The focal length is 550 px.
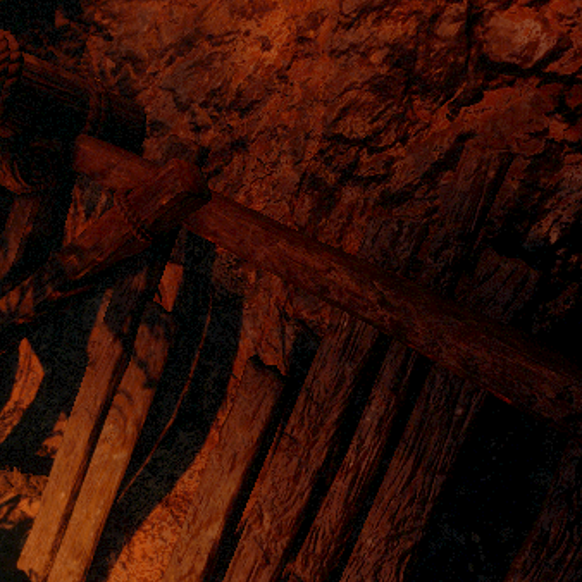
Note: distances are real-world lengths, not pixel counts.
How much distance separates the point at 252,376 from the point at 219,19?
211cm

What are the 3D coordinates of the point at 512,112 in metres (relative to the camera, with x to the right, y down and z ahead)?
(0.95, -0.76, 2.25)

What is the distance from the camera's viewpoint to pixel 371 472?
222 cm

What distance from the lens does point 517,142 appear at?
88.2 inches

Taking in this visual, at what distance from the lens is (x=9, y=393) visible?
161 inches

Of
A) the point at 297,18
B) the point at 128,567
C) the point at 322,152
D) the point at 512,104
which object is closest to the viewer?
the point at 512,104

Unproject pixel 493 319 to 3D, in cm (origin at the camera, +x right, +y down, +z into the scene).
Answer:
(71, 10, 187)

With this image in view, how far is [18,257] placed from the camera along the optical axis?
3.16 meters

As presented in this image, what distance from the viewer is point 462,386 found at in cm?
202

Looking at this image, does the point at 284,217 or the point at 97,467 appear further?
the point at 97,467

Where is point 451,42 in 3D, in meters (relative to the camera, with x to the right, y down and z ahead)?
(0.73, -1.11, 2.38)

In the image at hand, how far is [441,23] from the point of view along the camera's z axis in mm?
2399

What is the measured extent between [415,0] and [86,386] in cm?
262

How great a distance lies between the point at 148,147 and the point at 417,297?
2.26 meters

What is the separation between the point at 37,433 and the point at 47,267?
1691 mm

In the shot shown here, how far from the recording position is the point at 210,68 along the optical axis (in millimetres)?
3217

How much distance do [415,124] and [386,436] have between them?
139cm

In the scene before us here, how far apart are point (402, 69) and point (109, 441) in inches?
95.1

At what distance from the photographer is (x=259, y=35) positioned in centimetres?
304

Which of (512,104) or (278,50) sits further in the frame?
(278,50)

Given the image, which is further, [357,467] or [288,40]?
[288,40]

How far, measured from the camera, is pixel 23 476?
133 inches

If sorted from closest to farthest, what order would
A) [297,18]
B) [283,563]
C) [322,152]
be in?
[283,563] → [322,152] → [297,18]
